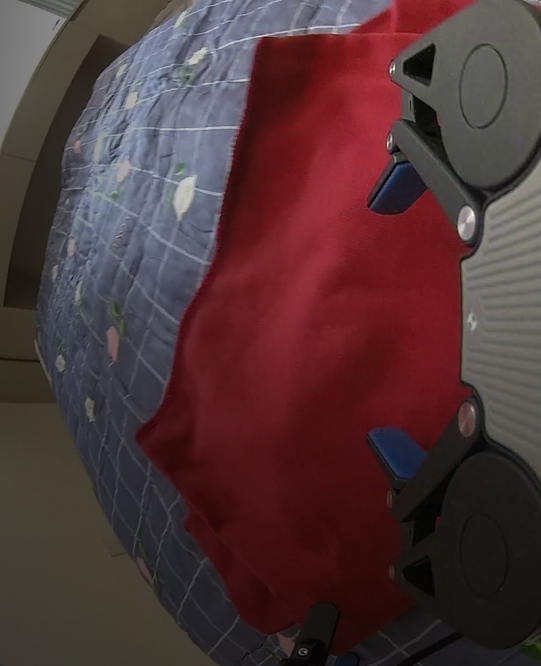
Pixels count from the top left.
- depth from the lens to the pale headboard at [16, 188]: 106.2 centimetres
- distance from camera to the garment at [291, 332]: 20.8 centimetres
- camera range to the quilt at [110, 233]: 49.7 centimetres
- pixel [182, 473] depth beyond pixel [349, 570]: 9.8 centimetres
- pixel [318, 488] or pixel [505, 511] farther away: Pixel [318, 488]
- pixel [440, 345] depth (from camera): 15.1 centimetres
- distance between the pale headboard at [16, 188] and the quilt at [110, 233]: 113.2 centimetres
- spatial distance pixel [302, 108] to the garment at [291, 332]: 15.9 centimetres
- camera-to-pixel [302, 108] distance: 19.8 centimetres
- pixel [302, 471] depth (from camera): 19.4 centimetres
